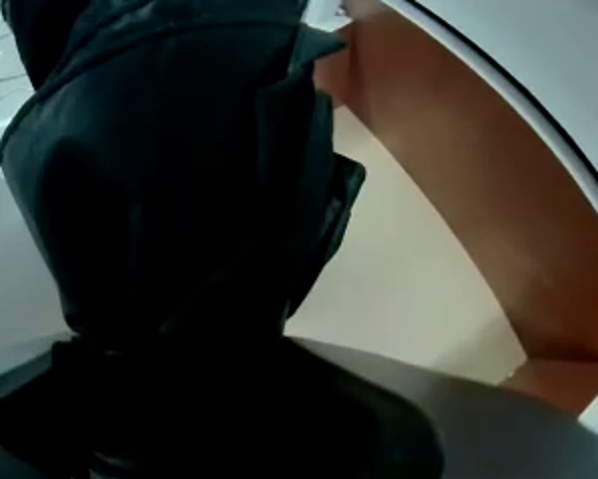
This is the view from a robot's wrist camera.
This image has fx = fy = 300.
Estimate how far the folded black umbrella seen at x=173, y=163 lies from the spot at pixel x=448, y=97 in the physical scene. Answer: Somewhere around 6.8 inches.
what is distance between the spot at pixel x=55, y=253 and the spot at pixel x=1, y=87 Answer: Estimated: 48.5 inches.
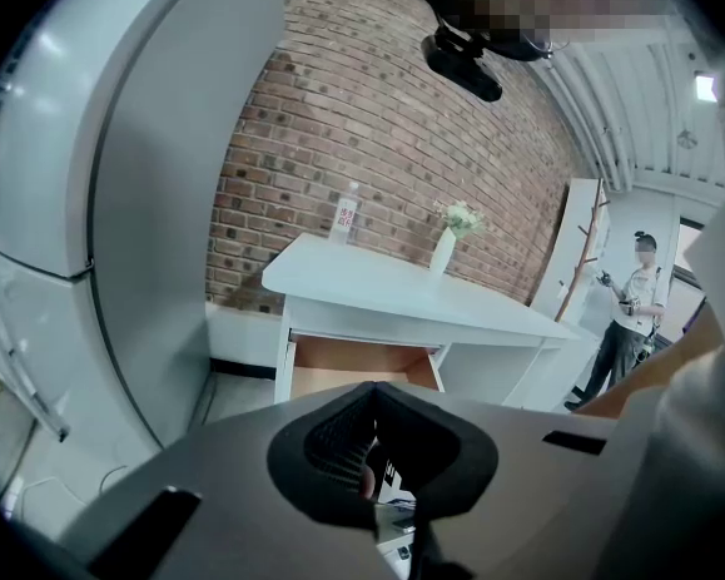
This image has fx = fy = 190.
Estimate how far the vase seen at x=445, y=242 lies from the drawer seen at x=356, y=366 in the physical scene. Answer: Somewhere around 23.8 inches.
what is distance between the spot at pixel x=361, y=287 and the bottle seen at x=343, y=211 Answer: Estimated: 17.6 inches.
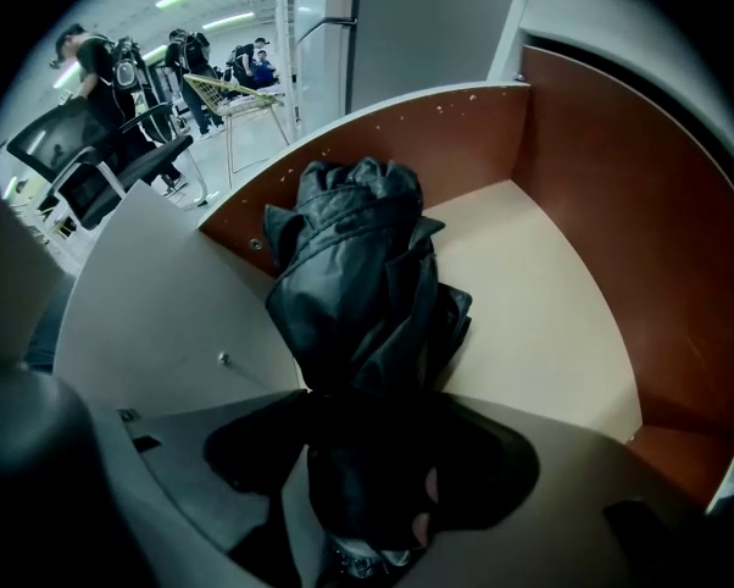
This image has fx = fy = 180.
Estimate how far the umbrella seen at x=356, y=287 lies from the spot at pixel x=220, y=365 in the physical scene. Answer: Somewhere around 3.6 inches.
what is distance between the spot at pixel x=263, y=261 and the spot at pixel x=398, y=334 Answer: Estimated: 5.3 inches.
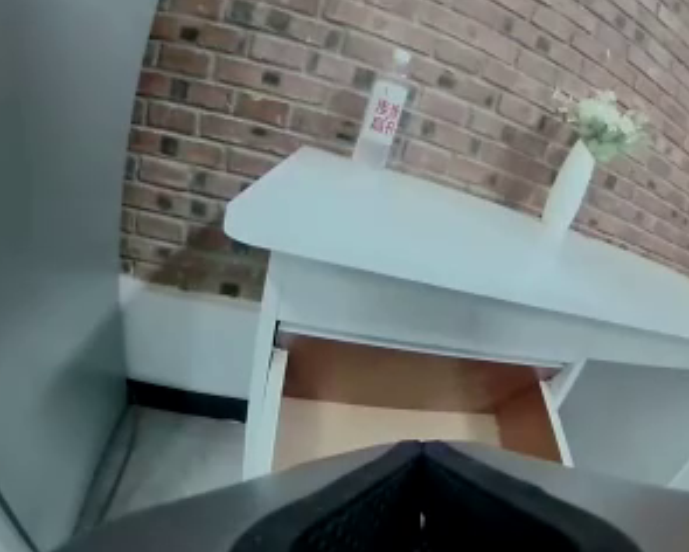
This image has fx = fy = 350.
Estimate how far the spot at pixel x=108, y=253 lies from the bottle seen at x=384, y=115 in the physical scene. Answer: Somewhere around 23.2 inches.
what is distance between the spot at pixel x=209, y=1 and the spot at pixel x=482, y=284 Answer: Estimated: 29.3 inches.
